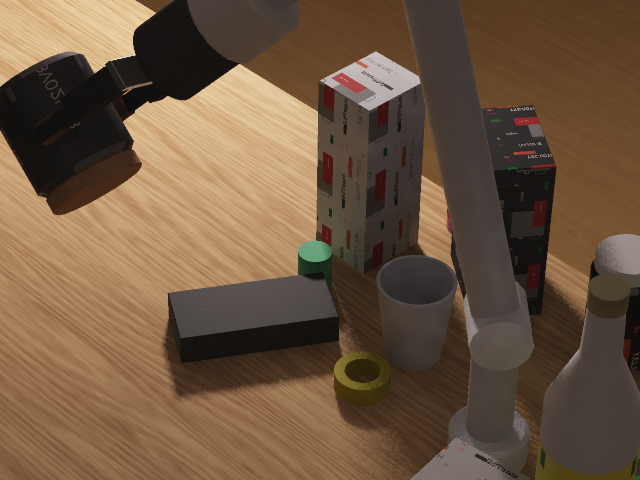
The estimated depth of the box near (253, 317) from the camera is 187 centimeters.
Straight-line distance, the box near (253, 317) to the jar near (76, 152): 40 centimeters.
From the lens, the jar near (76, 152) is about 151 centimeters away.
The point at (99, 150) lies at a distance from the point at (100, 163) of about 1 centimeter.
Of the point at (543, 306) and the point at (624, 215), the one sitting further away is the point at (624, 215).
